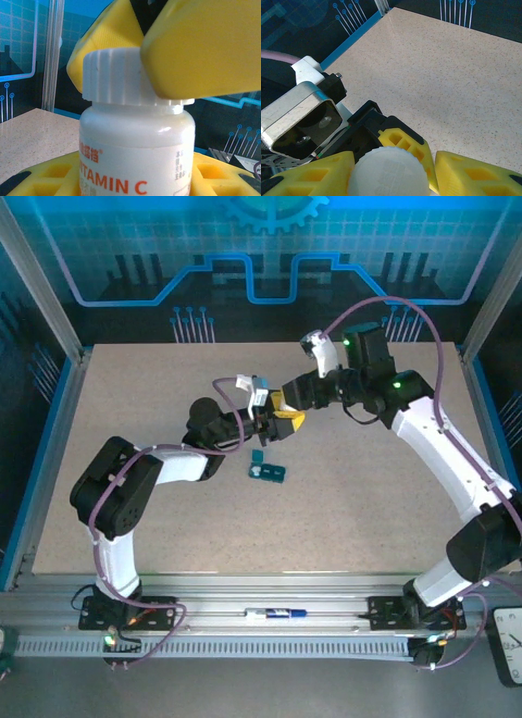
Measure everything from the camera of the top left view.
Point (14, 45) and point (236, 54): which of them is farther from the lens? point (14, 45)
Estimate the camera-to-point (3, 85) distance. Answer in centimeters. 49.3
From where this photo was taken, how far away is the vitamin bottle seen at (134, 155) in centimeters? 4.0
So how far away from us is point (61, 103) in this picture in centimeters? 72.6
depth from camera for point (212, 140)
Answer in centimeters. 65.0
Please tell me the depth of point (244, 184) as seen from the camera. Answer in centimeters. 5.2
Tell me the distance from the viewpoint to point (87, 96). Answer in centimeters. 5.0
